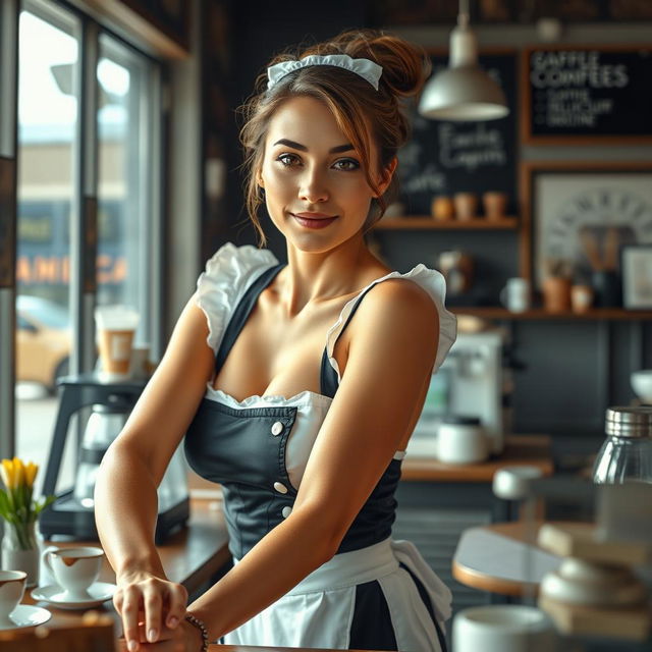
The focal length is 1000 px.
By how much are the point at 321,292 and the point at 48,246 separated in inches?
67.5

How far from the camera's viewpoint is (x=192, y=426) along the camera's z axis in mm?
1549

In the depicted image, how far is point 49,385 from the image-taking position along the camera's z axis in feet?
9.98

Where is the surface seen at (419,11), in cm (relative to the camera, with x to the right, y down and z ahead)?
(52, -174, 554)

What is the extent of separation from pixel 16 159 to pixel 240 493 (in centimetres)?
151

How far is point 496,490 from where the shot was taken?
775 mm

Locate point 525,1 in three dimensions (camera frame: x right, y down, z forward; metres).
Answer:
(1.08, -1.76, 5.44)

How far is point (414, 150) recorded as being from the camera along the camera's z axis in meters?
5.62

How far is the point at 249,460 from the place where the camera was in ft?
4.78

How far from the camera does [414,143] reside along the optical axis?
18.5 ft

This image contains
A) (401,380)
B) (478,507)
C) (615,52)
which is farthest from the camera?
(615,52)

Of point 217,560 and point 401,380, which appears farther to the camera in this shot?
point 217,560

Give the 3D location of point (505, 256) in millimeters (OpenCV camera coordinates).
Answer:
(1010, -392, 5613)

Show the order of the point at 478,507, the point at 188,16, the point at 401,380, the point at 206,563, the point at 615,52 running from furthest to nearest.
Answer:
the point at 615,52, the point at 188,16, the point at 478,507, the point at 206,563, the point at 401,380

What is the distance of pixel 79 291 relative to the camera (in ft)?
10.8

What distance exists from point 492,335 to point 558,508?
290 cm

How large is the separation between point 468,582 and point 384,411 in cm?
104

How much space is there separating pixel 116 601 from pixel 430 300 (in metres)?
0.59

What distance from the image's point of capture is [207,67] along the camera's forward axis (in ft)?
14.2

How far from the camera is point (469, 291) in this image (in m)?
5.47

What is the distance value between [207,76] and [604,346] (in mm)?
2615

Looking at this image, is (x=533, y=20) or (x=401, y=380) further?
(x=533, y=20)

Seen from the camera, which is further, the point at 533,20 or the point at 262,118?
the point at 533,20
